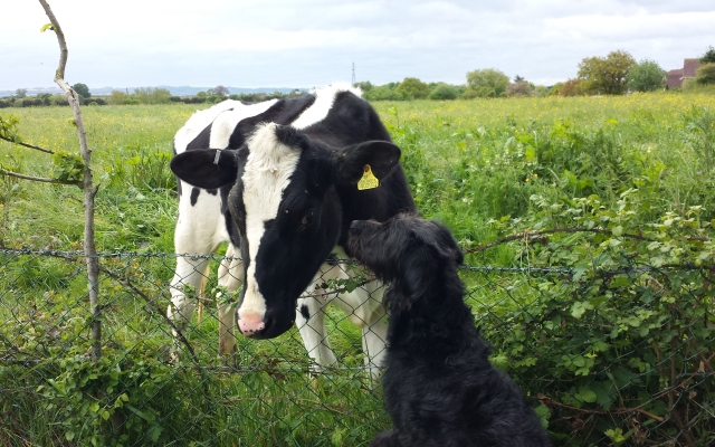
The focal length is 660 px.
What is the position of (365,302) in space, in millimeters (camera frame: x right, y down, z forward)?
(53, 503, 4227)

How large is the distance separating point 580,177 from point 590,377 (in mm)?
4871

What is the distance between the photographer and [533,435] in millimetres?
2650

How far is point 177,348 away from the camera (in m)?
3.65

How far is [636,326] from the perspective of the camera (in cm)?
295

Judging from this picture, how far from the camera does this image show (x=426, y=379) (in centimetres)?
285

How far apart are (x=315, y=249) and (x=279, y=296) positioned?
35 cm

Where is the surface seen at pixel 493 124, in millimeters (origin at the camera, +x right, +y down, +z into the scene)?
(3037, -2212, 14812)

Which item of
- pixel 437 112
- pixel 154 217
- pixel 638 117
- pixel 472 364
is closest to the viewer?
pixel 472 364

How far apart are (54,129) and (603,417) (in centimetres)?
2059

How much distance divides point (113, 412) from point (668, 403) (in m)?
2.68

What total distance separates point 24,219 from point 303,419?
557cm

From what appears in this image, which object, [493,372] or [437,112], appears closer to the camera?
[493,372]

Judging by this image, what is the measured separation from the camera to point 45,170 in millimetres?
10539

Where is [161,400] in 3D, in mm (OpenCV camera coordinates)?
(-1038, 938, 3506)

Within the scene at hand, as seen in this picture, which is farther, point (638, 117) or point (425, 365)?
point (638, 117)

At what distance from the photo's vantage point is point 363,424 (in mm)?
3525

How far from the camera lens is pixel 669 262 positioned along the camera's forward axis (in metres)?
2.87

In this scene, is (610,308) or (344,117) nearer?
(610,308)

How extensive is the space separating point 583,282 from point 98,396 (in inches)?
96.9

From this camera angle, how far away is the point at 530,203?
261 inches

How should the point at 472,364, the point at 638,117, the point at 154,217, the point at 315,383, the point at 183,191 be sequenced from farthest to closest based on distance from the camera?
the point at 638,117 > the point at 154,217 > the point at 183,191 > the point at 315,383 > the point at 472,364

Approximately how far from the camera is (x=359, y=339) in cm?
513
